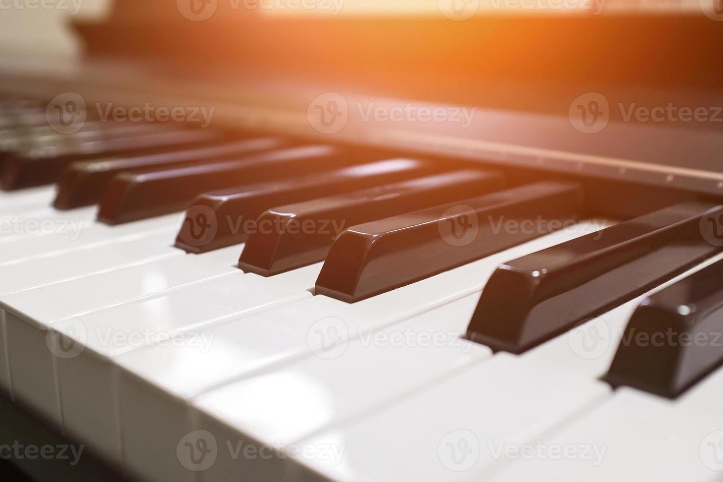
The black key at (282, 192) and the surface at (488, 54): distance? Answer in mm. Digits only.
89

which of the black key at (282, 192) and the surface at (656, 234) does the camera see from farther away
black key at (282, 192)

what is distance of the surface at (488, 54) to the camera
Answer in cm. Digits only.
36.4

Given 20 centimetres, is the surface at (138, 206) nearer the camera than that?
No.

